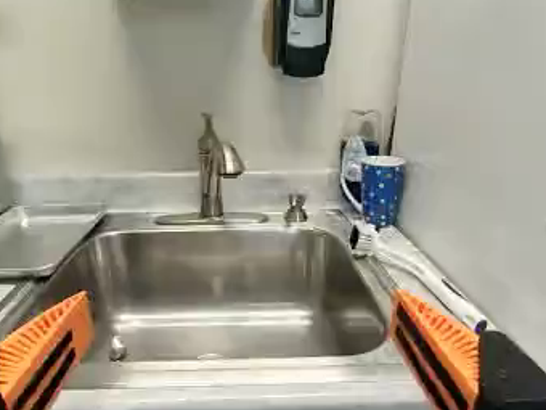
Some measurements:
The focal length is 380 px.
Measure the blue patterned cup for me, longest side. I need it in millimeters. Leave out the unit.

146

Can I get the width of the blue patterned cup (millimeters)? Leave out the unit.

81

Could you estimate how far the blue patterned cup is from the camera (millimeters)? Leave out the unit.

779

